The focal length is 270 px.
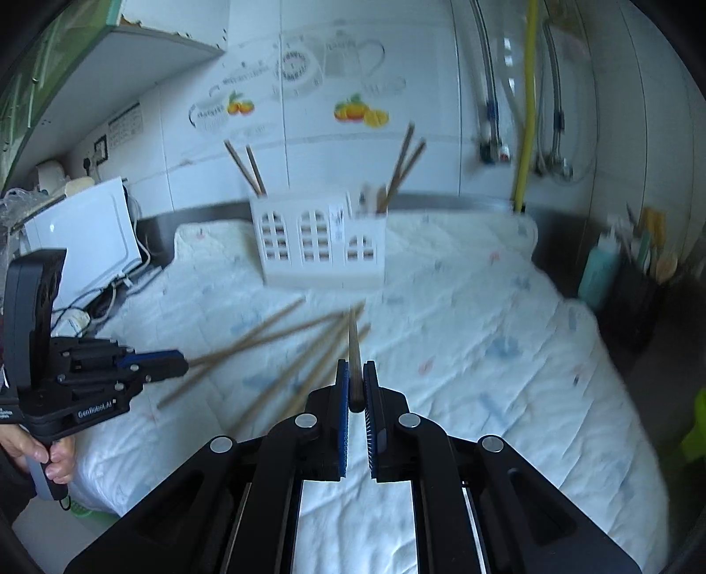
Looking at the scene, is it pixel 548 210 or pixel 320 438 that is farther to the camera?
pixel 548 210

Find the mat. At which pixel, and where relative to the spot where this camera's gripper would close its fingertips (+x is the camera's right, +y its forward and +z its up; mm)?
(486, 331), offset (158, 165, 0)

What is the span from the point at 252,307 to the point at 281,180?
279 millimetres

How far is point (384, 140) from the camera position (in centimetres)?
42.7

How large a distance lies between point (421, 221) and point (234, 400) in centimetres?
40.8

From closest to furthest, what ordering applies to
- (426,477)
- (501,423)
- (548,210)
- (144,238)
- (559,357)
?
(426,477) < (501,423) < (559,357) < (548,210) < (144,238)

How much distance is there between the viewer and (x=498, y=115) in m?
0.34

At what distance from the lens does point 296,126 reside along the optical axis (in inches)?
16.87

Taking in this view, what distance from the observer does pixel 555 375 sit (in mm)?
220

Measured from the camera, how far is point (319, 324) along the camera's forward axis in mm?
326

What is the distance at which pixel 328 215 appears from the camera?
34.0cm

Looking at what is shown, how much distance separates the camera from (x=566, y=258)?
44.9cm

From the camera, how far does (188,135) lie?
44.5 centimetres

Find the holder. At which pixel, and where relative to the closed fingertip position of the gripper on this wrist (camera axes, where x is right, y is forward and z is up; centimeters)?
[318,239], offset (-4.7, 23.1, 12.0)

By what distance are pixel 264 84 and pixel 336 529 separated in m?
0.64

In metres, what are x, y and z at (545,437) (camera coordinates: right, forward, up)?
(0.165, 0.166, -0.117)

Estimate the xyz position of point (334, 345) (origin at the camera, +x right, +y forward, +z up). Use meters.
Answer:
(-0.019, 0.291, -0.048)

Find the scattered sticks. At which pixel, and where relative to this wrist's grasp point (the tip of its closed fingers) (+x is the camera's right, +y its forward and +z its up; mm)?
(269, 337), offset (-98, 177, -7)

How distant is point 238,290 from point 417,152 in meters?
0.33

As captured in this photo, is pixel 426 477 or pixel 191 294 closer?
pixel 426 477
